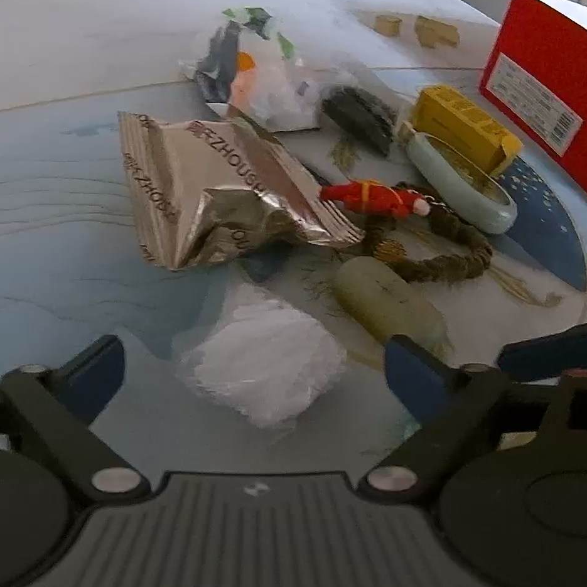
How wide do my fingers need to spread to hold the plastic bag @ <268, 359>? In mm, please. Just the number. 44
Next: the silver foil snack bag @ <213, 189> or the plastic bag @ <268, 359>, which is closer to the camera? plastic bag
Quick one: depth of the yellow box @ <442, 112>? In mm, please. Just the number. 294
